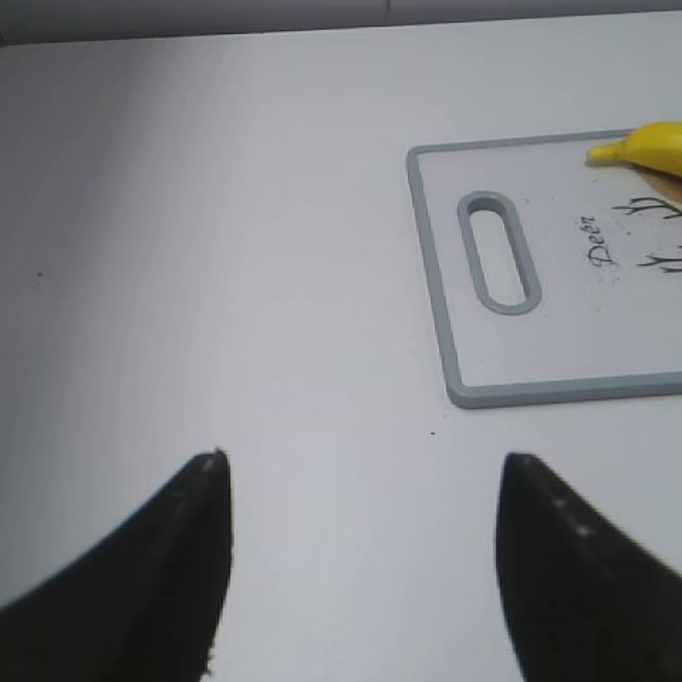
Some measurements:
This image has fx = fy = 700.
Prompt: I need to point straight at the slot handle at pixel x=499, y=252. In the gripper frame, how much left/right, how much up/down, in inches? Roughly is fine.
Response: In the end effector's frame, pointing the fingers straight at the slot handle at pixel x=499, y=252 calls for a shift of 4in to the right and 2in down.

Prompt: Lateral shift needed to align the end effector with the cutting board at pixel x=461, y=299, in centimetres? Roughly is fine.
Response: About 6cm to the right, I think.

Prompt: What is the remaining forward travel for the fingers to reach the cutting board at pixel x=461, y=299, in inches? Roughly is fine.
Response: 12in along the approach axis.

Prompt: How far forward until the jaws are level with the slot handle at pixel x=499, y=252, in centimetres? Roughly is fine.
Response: Approx. 35cm.

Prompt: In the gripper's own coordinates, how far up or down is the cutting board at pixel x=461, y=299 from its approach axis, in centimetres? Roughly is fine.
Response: The TCP, moving up or down in gripper coordinates to center on the cutting board at pixel x=461, y=299, needs to go 7cm down.

